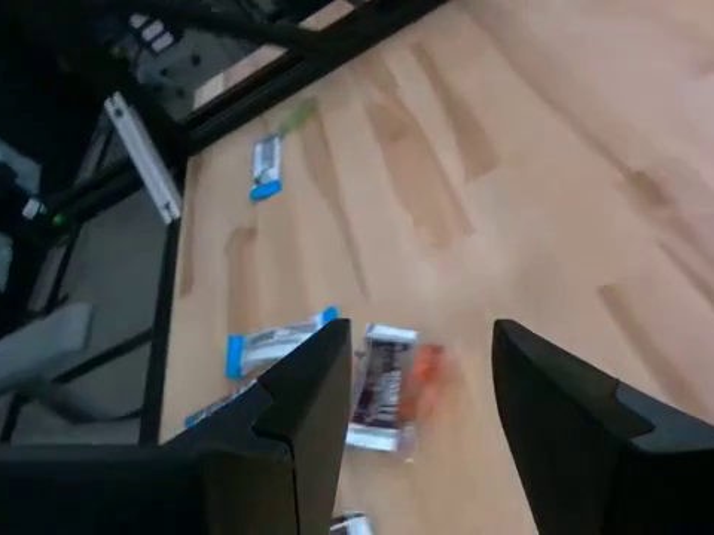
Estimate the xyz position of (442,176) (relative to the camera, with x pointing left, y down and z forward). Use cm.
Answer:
(-6.8, -7.2, 37.8)

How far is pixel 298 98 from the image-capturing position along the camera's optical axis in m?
0.57

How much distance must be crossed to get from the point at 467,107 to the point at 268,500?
40.8 centimetres

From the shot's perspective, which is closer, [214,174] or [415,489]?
[415,489]

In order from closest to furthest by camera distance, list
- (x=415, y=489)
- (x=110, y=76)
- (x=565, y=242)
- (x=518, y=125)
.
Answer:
1. (x=415, y=489)
2. (x=565, y=242)
3. (x=518, y=125)
4. (x=110, y=76)

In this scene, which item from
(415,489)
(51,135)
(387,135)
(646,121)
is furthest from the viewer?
(51,135)

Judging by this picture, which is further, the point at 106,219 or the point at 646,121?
the point at 106,219

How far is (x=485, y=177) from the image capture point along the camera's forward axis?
35.4 centimetres

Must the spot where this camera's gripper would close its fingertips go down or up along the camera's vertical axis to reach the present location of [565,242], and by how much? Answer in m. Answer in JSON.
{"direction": "up", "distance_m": 0.033}

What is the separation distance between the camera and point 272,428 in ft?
0.20

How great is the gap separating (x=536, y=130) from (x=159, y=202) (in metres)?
0.41

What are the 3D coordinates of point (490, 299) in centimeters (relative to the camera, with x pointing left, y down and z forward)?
(-8.3, 2.0, 29.5)

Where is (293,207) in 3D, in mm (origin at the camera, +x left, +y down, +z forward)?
(57, -55, 451)

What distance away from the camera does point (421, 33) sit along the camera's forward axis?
20.48 inches

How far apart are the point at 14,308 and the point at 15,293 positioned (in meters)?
0.08

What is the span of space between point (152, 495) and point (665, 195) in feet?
1.03

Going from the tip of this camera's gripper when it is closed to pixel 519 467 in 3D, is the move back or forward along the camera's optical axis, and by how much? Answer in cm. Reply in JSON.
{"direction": "back", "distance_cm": 1.9}

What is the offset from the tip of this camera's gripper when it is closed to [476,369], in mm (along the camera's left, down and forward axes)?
(-51, 40, 165)

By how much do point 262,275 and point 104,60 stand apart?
318 mm

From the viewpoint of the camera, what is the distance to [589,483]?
0.214 feet

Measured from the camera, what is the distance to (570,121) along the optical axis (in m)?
0.34

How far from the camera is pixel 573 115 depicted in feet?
1.14

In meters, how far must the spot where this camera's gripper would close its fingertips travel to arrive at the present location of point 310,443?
0.05

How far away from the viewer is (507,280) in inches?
11.66

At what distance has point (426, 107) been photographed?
1.445 ft

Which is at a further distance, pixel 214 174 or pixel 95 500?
pixel 214 174

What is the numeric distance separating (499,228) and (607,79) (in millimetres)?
149
